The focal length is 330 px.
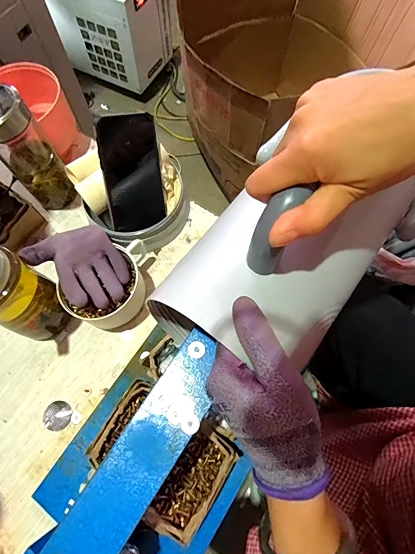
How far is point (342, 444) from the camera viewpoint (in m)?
0.569

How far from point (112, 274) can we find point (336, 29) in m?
1.216

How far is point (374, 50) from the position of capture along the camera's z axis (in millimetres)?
1102

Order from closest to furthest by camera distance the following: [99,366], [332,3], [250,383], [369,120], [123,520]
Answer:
[369,120] < [250,383] < [123,520] < [99,366] < [332,3]

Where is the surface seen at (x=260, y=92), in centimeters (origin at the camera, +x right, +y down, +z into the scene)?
(23.3, -82.2, 146.8)

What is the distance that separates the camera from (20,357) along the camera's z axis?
0.478 m

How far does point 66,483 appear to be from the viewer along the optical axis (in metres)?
0.412

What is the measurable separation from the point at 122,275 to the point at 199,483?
265mm

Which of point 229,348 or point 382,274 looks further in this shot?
point 382,274

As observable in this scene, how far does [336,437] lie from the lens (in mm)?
583

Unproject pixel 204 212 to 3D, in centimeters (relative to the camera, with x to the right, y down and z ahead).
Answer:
(-0.6, -10.9, 55.7)

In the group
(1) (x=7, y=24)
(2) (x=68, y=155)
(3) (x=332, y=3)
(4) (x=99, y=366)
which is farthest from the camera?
(3) (x=332, y=3)

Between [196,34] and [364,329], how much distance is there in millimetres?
1285

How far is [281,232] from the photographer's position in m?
0.212

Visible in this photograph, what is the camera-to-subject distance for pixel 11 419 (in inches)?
17.64

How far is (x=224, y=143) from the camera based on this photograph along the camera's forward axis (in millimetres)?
1002

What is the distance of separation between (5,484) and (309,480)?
0.402m

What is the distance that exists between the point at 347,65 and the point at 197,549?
1.446m

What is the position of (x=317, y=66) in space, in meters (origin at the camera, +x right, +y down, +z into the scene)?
(0.424, -0.819, 1.291)

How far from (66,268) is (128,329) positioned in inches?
4.93

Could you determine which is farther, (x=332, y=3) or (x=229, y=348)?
(x=332, y=3)

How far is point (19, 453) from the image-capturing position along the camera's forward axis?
0.434 meters

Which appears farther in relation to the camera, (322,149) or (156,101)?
(156,101)
